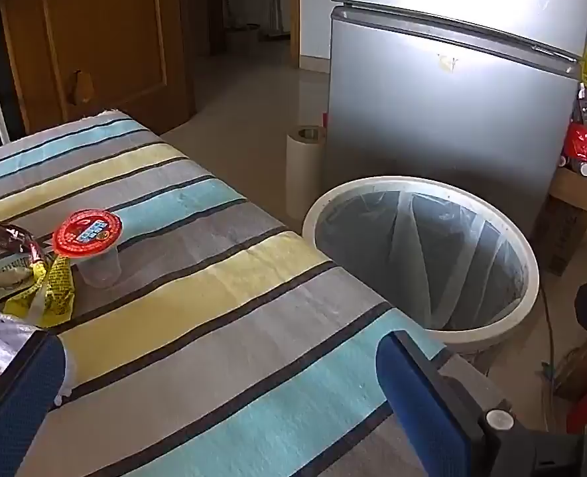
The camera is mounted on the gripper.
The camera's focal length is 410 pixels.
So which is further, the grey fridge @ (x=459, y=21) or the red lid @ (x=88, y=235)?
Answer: grey fridge
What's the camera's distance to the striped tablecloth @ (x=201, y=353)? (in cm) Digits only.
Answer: 21.7
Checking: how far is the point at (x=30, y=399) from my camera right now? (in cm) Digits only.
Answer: 7.5
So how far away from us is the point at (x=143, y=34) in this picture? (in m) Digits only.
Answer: 1.344
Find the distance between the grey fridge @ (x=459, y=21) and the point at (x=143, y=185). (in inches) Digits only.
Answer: 22.9
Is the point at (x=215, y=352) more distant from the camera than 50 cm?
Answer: No
